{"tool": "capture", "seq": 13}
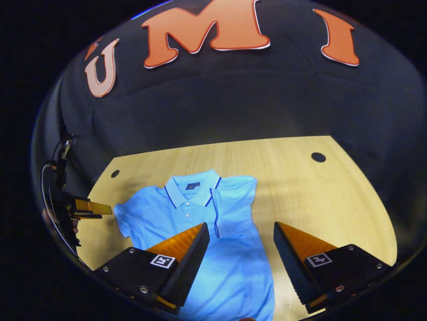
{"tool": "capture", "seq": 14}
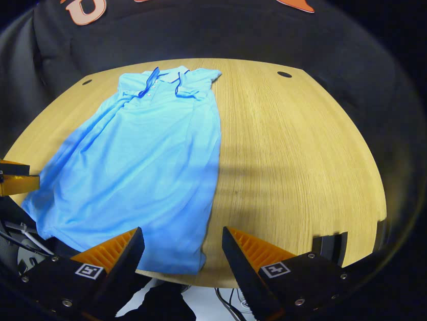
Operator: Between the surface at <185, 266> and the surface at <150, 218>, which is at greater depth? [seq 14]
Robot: The surface at <150, 218>
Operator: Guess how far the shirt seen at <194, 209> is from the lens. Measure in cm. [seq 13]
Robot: 32.3cm
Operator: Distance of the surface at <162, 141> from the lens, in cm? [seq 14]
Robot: 24.8cm
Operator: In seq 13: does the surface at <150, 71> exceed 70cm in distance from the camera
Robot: No
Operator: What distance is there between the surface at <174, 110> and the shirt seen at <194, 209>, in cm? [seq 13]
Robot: 34.3cm
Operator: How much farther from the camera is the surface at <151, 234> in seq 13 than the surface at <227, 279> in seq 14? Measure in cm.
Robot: 14.2cm
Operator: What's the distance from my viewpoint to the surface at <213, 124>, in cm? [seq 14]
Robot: 27.1cm
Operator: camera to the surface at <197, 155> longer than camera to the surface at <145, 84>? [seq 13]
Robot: Yes
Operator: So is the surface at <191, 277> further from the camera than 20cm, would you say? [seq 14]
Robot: No
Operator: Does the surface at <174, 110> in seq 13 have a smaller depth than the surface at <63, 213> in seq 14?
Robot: No
